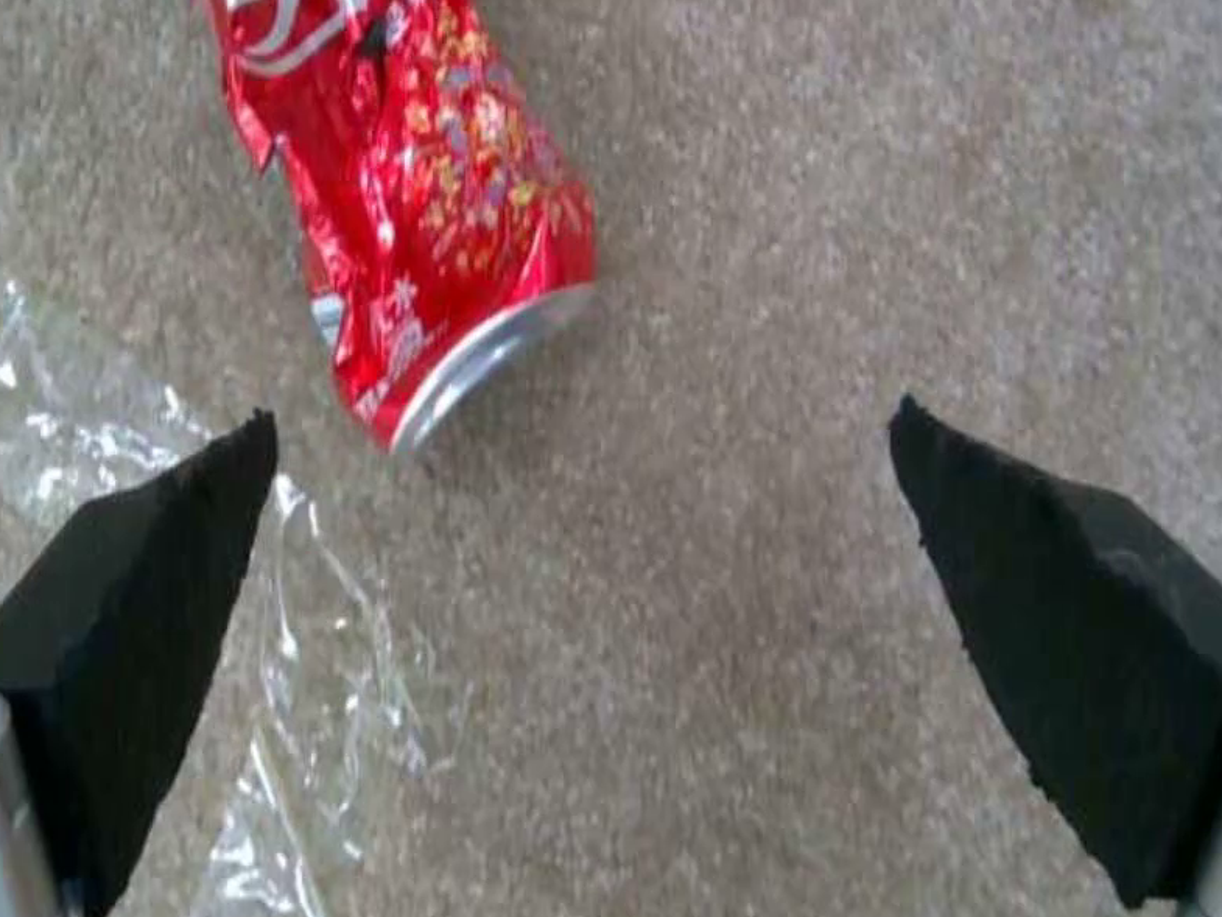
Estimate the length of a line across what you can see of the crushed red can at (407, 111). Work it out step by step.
Physical span ~ 5.3 cm
Opposite edges: (282, 162), (507, 72)
Apparent span = sqrt((507 - 282)**2 + (162 - 72)**2) = 242 px
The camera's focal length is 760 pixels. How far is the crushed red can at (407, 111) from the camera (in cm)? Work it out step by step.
Depth = focal length * physical span / apparent span = 760 * 5.3 / 242 = 16.6 cm
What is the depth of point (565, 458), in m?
0.201
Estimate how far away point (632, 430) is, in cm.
20.1
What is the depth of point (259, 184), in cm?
20.2
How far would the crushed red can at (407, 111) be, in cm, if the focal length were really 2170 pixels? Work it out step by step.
Depth = focal length * physical span / apparent span = 2170 * 5.3 / 242 = 47.5 cm
